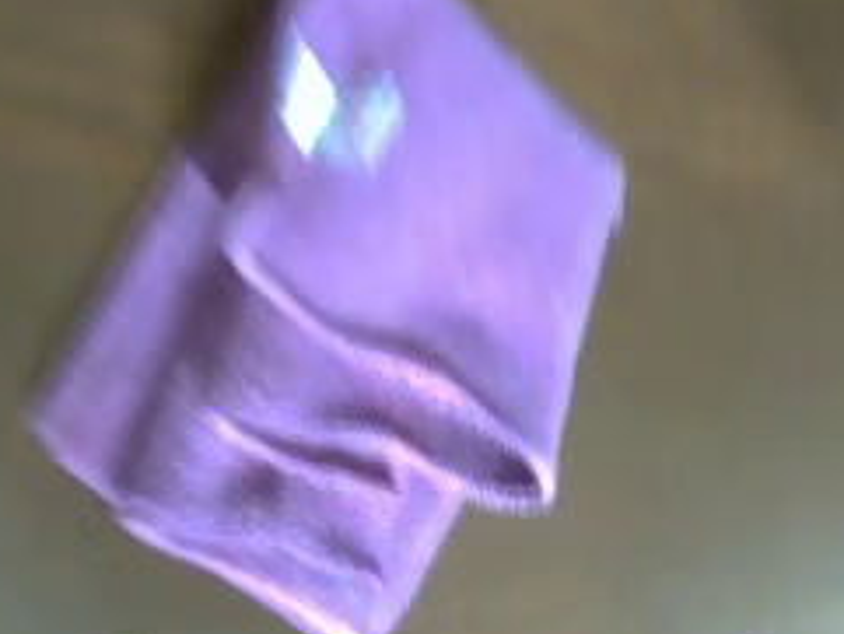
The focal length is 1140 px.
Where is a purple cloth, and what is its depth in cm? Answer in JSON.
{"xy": [313, 383], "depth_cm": 28.2}
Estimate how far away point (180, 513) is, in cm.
27.7
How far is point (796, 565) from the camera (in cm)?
42.8
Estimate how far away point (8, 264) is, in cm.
28.5
